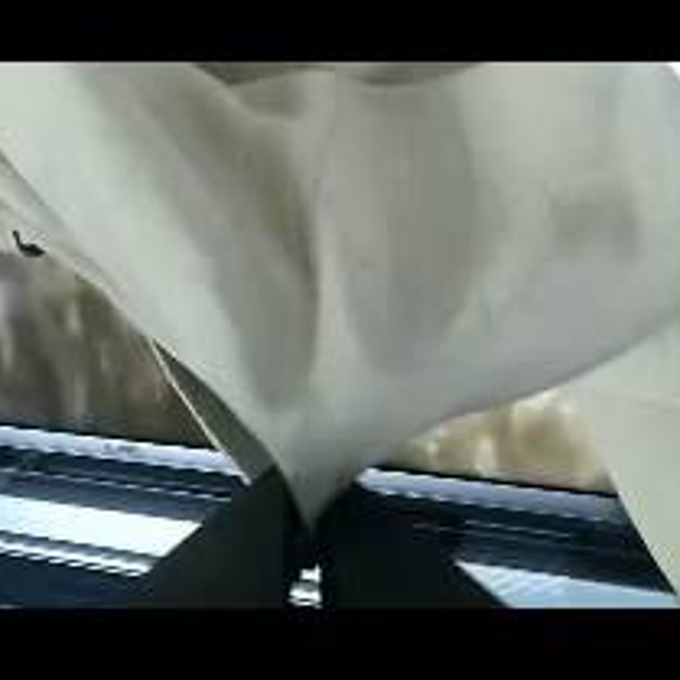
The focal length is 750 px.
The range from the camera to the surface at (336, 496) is 0.14 metres.
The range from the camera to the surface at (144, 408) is 0.37 metres.
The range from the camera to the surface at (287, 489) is 0.14 metres.
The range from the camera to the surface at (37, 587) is 0.43 metres.
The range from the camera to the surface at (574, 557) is 0.35 metres.
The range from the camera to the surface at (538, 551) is 0.35 metres.
